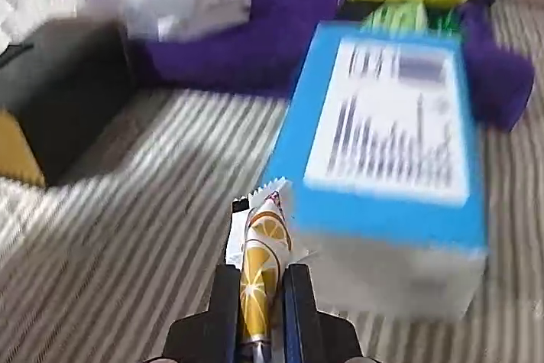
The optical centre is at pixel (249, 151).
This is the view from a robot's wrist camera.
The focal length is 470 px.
Where would the small orange-print sachet be in the camera's coordinate system (x right, y down, z forward)? Give x, y, z in millimeters.
Answer: (1, 26, 119)
